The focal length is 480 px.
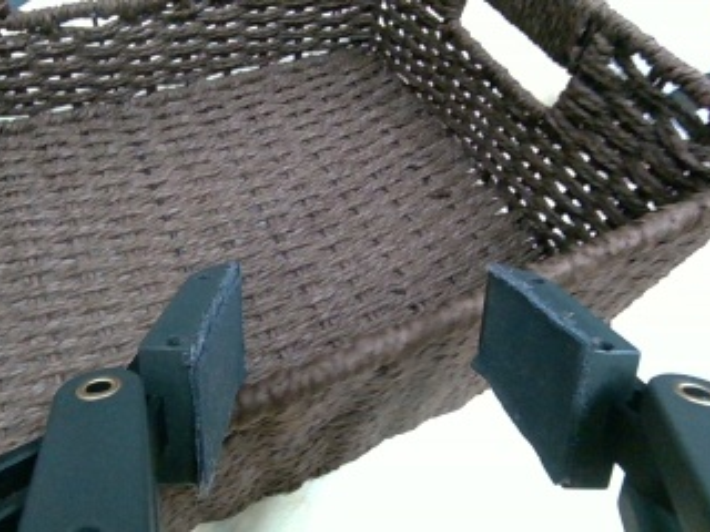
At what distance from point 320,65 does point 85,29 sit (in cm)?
15.1

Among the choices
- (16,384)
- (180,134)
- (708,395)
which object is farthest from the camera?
(180,134)

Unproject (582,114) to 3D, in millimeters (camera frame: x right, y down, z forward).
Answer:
(113, -76, 247)

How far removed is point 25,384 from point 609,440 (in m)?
0.227

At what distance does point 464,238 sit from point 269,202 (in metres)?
0.113

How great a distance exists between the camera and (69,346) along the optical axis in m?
0.216

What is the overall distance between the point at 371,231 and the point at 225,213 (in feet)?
0.272

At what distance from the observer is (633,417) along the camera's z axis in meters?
0.075

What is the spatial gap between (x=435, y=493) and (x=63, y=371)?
0.580 ft

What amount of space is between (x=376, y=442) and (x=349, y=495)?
0.028m

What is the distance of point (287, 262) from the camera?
0.255m

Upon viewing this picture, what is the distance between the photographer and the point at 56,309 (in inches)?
8.81

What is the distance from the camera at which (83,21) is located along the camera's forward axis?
0.277 m

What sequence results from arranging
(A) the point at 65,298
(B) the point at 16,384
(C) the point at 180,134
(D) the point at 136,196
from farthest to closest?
(C) the point at 180,134 → (D) the point at 136,196 → (A) the point at 65,298 → (B) the point at 16,384

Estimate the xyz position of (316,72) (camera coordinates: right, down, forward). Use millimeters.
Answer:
(-28, -137, 337)

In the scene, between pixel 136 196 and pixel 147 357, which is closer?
pixel 147 357

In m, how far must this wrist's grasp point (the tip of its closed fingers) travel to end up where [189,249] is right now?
0.165

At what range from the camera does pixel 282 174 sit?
28.6 centimetres

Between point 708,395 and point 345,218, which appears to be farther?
point 345,218

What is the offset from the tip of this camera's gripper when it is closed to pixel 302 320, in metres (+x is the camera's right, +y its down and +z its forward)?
(-0.028, 0.020, 0.125)

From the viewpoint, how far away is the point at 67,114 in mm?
288

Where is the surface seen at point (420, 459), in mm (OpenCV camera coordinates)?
(30, 89, 223)

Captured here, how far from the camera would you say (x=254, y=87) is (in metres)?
0.322

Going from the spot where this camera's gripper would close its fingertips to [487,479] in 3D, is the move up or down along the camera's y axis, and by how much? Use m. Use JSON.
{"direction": "down", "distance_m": 0.090}

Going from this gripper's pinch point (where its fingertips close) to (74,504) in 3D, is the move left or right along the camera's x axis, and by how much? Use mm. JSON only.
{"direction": "left", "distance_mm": 32}

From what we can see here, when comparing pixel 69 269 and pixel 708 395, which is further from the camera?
pixel 69 269

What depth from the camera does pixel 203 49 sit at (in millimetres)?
310
